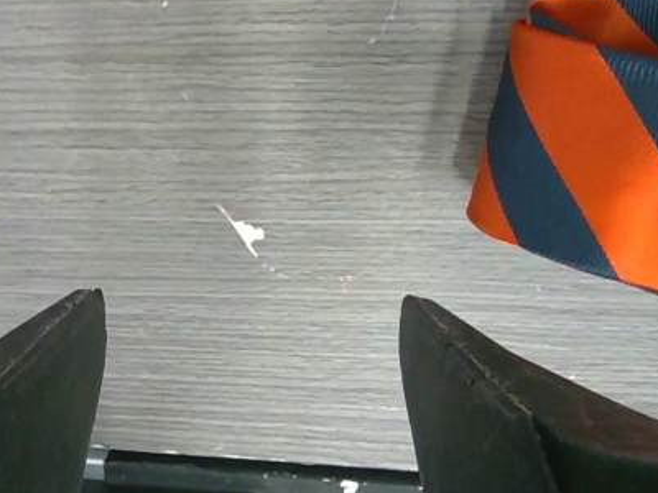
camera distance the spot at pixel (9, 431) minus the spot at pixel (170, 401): -192 mm.
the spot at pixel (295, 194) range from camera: 247 mm.
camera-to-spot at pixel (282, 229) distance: 252 mm.
